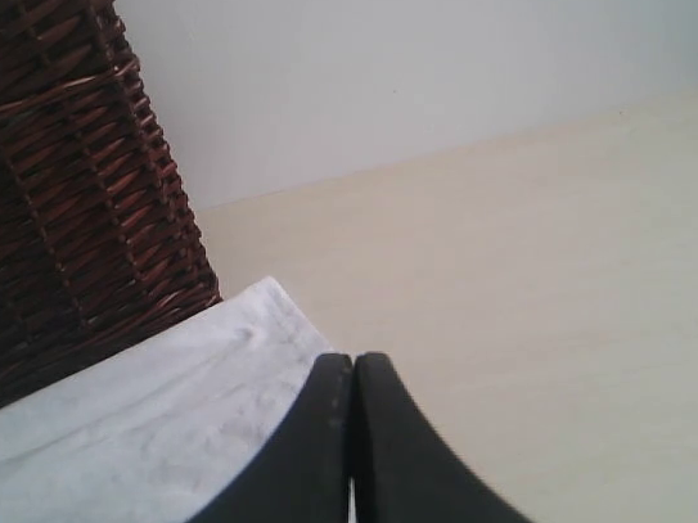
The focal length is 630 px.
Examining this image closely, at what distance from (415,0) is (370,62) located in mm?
70

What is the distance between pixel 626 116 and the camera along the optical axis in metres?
0.642

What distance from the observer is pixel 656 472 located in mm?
321

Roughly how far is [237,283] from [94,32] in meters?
0.240

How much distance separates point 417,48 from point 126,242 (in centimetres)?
33.7

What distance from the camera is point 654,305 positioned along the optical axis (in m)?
0.414

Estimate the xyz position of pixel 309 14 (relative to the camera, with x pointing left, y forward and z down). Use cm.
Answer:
(3.7, 57.2, -22.8)

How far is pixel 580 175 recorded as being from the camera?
1.861 ft

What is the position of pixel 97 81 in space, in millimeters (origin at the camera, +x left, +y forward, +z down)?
(151, 375, -108)

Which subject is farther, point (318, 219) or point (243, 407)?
point (318, 219)

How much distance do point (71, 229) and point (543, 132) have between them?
0.465 metres

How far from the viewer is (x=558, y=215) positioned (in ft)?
1.718

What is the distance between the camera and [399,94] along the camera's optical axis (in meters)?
0.627

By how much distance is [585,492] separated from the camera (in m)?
0.320

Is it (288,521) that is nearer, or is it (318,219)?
(288,521)

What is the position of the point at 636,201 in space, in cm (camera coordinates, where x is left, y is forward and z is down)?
(-23.3, 51.4, -4.9)

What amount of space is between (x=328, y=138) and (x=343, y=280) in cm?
19.9

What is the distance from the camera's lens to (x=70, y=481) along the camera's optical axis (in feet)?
1.244

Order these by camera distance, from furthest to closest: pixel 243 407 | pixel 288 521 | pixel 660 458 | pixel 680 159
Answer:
pixel 680 159
pixel 243 407
pixel 660 458
pixel 288 521

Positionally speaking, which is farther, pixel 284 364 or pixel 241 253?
pixel 241 253

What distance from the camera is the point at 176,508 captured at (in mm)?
352

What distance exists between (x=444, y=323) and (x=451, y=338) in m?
0.017

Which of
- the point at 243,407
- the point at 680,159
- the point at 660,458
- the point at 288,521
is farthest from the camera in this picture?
the point at 680,159
